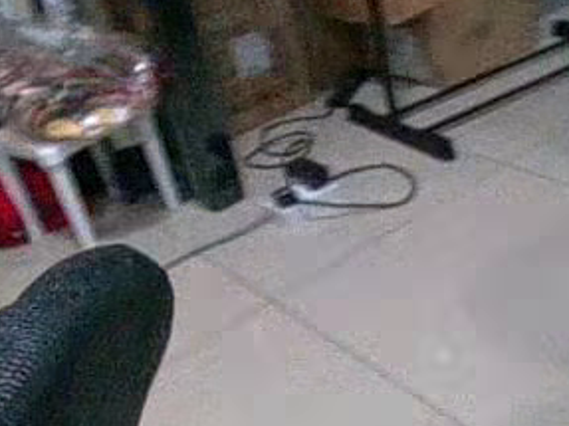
At what distance from the camera does pixel column 328, row 355 appear in millimetres?
Answer:
1166 millimeters
Pixel column 16, row 363 from pixel column 466, row 377, distance in millimetres?
Answer:
1039 millimeters
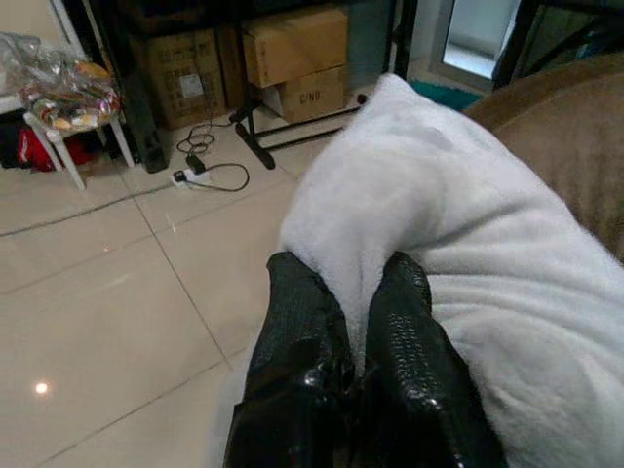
At what distance from the camera does the white pillow at column 467, row 224 appear in millimetres?
Answer:
106 millimeters
Pixel column 69, row 99 from pixel column 377, row 202, distance in millimetres?
Answer:
1536 millimeters
